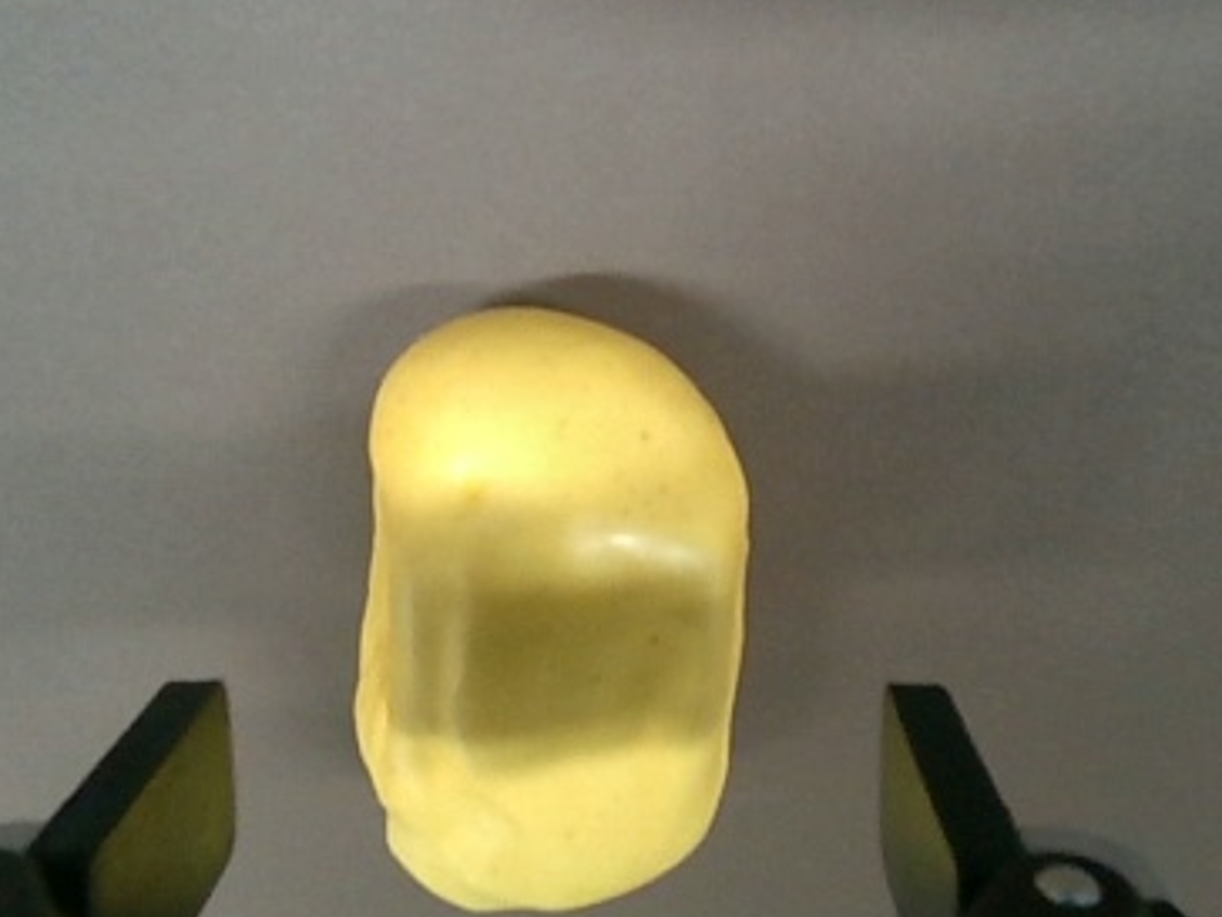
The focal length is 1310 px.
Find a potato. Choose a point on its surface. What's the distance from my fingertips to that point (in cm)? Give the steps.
Where the fingertips would meet: at (556, 785), depth ~ 16.4 cm
Potato: at (552, 616), depth ~ 17.0 cm
Ahead = object depth - fingertip depth = 17.0 - 16.4 = 0.6 cm
Right of the fingertips ~ -0.1 cm
Down from the fingertips ~ -2.0 cm
Straight-line distance = sqrt(ahead**2 + right**2 + down**2) = sqrt(0.6**2 + (-0.1)**2 + (-2.0)**2) = 2.1 cm
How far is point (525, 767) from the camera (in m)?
0.17
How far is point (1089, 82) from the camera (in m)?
0.18
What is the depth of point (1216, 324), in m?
0.19
